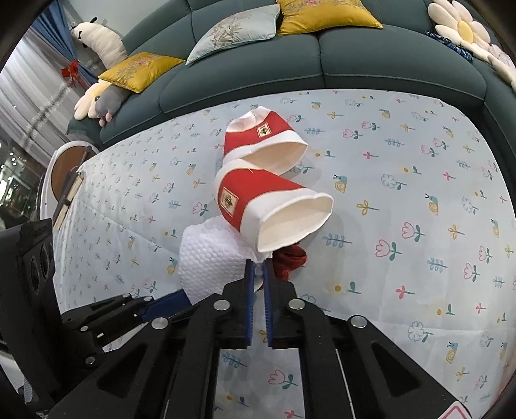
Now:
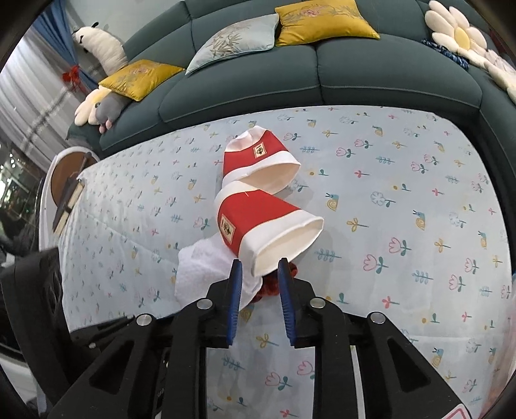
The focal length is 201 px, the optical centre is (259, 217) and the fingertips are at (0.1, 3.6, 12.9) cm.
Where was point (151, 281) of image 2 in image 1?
[147, 271]
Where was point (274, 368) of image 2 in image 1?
[279, 365]
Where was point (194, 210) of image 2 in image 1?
[193, 196]
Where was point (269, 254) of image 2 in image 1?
[275, 230]
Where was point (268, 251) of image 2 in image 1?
[273, 227]
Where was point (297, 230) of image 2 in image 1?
[305, 208]
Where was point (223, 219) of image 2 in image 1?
[224, 191]
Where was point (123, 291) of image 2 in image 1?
[119, 283]
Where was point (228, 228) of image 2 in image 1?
[229, 200]
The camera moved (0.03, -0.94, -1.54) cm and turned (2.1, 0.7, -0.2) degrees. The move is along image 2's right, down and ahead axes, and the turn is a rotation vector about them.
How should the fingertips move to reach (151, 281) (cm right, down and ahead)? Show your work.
Same point in image 1: (147, 271)
Lens distortion: too large to triangulate
Depth by eye ≈ 22.3 cm
Right of the camera ≈ -14.0 cm
Down from the camera ≈ 8.4 cm
From the fingertips = (right, down, depth) - fingertips = (-14.0, 8.4, 22.3) - (0.1, 3.6, 12.9) = (-14.1, 4.8, 9.4) cm
Between the fingers? no
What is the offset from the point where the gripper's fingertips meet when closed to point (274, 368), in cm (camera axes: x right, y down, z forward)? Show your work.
Same point in image 1: (279, 365)
Lens distortion: too large to triangulate
Depth by eye ≈ 13.9 cm
Right of the camera ≈ 1.4 cm
Down from the camera ≈ 13.3 cm
From the fingertips = (right, down, depth) - fingertips = (1.4, 13.3, 13.9) - (0.1, 3.6, 12.9) = (1.3, 9.7, 1.0) cm
Between the fingers? no
